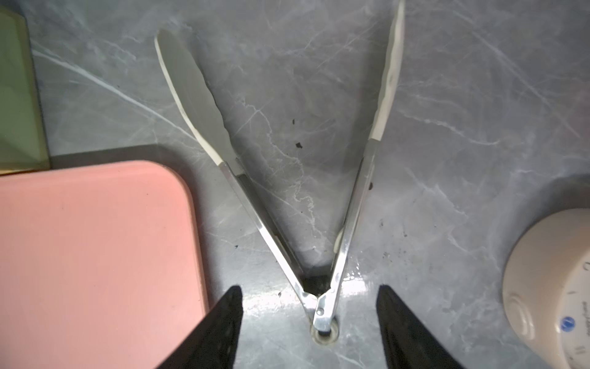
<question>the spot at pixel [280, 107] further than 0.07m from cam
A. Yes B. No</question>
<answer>A. Yes</answer>
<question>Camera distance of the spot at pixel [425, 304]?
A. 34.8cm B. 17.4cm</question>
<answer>B. 17.4cm</answer>
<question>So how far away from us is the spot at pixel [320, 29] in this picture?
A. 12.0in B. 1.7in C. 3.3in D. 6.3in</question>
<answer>D. 6.3in</answer>
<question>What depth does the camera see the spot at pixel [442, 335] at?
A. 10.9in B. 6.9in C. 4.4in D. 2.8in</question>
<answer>B. 6.9in</answer>
